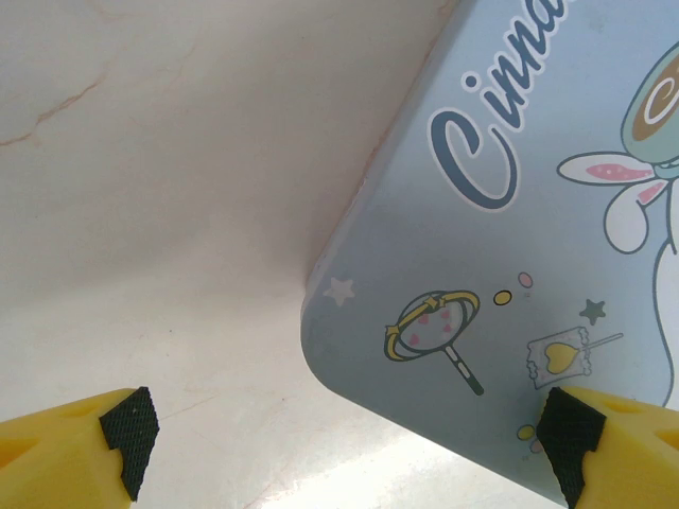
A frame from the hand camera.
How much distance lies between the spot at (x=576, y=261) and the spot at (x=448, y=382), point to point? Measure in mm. 47 millimeters
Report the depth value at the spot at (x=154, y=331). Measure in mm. Approximately 153 millimeters.
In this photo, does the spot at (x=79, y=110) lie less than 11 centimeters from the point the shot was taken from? no
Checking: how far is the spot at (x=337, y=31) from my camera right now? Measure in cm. Around 15.3 centimeters.
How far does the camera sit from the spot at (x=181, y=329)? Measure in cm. About 15.4 centimeters from the camera.
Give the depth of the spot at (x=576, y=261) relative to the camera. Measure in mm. I'd say 108 millimeters.
